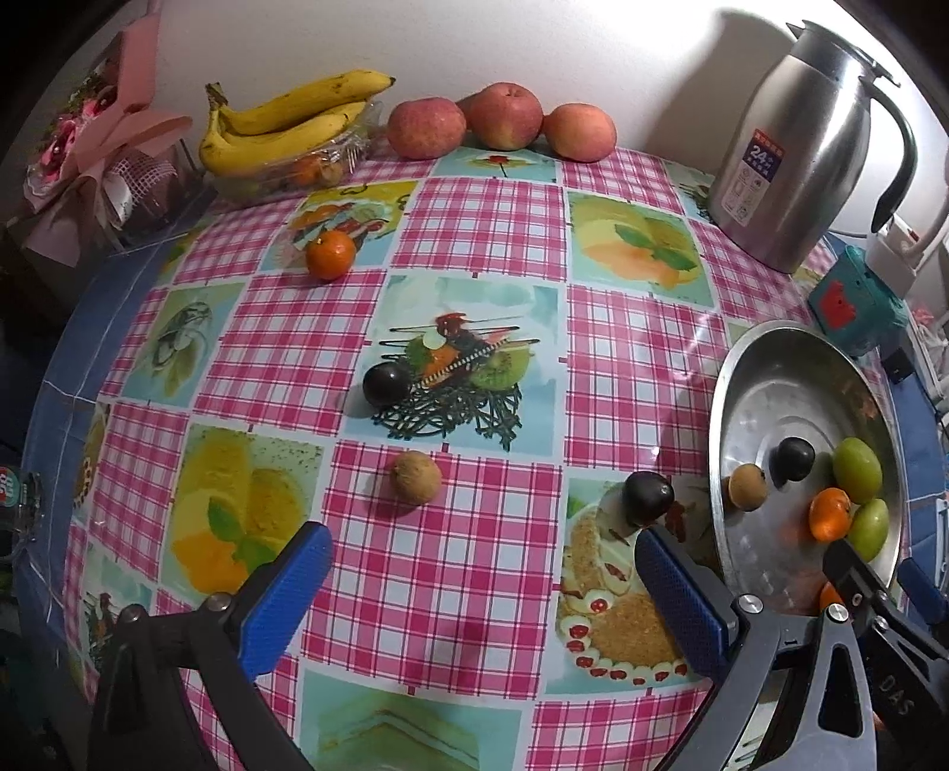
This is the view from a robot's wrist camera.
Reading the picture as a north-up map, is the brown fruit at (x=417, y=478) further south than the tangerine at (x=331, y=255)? Yes.
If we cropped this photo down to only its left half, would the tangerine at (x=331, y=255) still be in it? Yes.
